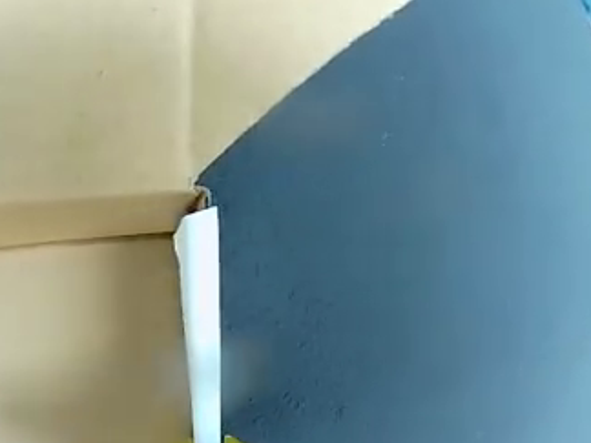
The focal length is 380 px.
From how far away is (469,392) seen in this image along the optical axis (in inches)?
5.89

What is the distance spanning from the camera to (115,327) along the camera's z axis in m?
0.096

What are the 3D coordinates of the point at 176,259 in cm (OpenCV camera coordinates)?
(-3.4, 1.0, 10.5)

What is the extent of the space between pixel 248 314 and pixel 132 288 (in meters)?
0.035

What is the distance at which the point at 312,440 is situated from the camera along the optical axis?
4.59 inches

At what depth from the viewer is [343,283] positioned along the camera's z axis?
0.412 ft

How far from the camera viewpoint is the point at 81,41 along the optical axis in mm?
100

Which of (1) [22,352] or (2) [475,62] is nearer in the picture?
(1) [22,352]

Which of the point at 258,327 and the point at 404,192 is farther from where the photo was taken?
the point at 404,192

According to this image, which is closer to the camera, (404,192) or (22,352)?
(22,352)

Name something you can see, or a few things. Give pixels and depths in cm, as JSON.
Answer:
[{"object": "thin upright side wall", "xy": [201, 307], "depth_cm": 7.2}]

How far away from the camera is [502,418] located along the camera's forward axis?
0.161 metres

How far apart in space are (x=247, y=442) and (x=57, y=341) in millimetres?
68

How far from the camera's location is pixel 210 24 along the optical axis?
0.117 m

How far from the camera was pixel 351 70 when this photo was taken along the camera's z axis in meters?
0.137

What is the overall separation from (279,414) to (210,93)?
10.4 centimetres

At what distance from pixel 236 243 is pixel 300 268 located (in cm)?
2.2

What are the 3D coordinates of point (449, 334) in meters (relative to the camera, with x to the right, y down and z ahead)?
(0.065, 0.042, 0.145)
